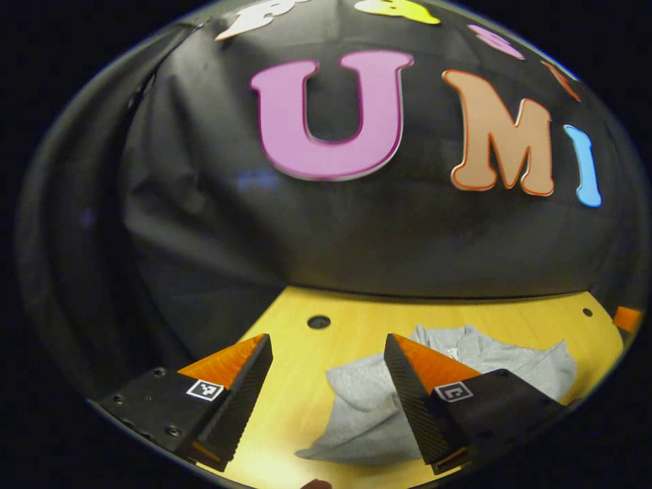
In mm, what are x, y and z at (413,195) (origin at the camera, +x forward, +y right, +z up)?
(330, 143, 91)

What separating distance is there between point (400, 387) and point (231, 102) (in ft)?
1.650

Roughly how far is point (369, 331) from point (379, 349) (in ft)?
0.190

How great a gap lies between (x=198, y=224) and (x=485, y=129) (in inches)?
23.78

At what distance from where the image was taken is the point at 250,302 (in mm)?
509

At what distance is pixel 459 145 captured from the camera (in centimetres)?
27.2

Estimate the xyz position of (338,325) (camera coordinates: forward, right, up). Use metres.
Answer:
(0.427, 0.025, -0.193)

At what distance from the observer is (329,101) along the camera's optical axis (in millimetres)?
288

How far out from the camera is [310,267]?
461mm

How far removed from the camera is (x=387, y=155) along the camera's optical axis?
305 mm

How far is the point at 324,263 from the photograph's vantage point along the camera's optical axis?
441 mm

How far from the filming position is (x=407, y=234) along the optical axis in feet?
1.197

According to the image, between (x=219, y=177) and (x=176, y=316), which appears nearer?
(x=219, y=177)

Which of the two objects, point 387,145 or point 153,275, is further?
point 153,275

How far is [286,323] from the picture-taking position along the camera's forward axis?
43.6 cm

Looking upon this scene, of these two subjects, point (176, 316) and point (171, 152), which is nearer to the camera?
point (171, 152)

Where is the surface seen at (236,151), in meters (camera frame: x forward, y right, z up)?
(0.348, -0.168, 0.198)

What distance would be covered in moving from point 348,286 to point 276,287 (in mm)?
178

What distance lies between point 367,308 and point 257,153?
17.24 inches

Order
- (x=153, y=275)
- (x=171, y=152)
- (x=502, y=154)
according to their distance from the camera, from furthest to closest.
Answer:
(x=153, y=275) > (x=171, y=152) > (x=502, y=154)

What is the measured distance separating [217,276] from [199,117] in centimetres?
41.3

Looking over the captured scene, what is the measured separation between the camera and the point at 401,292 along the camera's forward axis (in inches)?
17.92

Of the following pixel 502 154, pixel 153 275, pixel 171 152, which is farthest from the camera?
pixel 153 275
